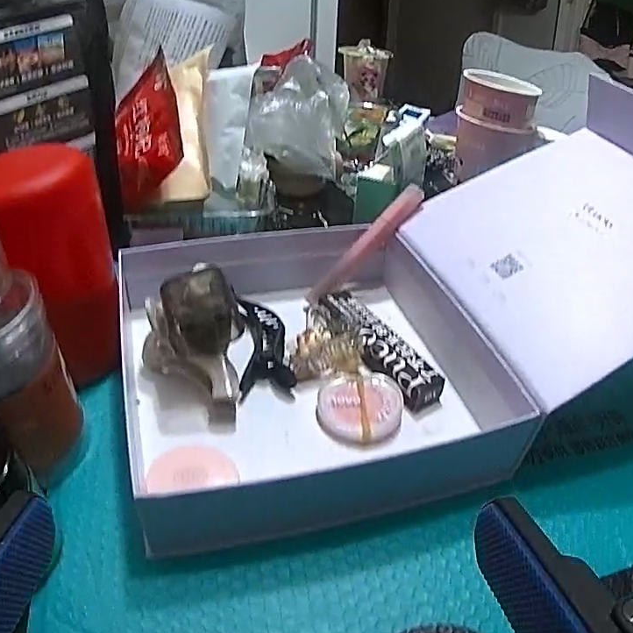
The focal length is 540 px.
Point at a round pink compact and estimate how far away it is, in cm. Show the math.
Pixel: (357, 408)
Edge pixels: (316, 409), (402, 409)
Apparent size = 402 - 316 = 86 px
Actual size ≈ 5.6 cm
Distance = focal length * actual size / apparent size = 540 * 5.6 / 86 = 35.2 cm
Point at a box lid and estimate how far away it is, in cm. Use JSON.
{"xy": [595, 242], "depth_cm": 32.0}
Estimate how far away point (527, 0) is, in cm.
170.6
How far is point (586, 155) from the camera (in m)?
0.380
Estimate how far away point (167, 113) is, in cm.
43.9
